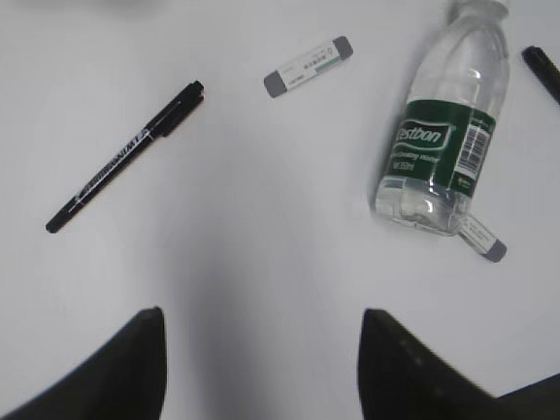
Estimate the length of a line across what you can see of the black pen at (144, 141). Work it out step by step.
Real span ~ 14.1 cm
Endpoints: (50, 233), (202, 86)
Span in pixels = sqrt((202 - 50)**2 + (233 - 86)**2) = 211 px
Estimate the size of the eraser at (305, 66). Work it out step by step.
Real span ~ 6.7 cm
Endpoints: (266, 89), (348, 43)
Span in pixels = sqrt((348 - 266)**2 + (89 - 43)**2) = 94 px
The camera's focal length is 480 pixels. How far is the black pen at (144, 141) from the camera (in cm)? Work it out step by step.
Distance from the camera = focal length * real span / span in pixels = 480 * 14.1 / 211 = 32.1 cm
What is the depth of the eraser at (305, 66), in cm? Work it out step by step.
Distance from the camera = focal length * real span / span in pixels = 480 * 6.7 / 94 = 34.2 cm
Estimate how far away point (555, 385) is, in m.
0.39
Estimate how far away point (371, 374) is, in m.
0.11
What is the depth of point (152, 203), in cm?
33.2
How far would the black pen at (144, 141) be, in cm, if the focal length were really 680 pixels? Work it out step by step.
Distance from the camera = focal length * real span / span in pixels = 680 * 14.1 / 211 = 45.4 cm
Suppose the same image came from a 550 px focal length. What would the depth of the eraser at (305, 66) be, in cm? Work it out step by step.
Distance from the camera = focal length * real span / span in pixels = 550 * 6.7 / 94 = 39.2 cm
